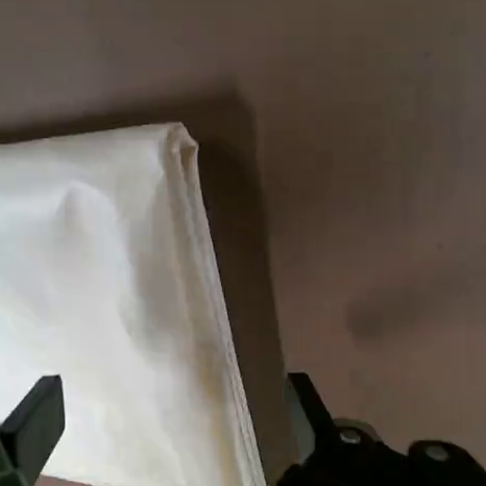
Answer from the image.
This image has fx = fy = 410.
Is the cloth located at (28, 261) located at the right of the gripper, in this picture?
no

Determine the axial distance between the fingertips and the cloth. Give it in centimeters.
2.2 centimeters

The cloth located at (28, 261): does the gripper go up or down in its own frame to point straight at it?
up

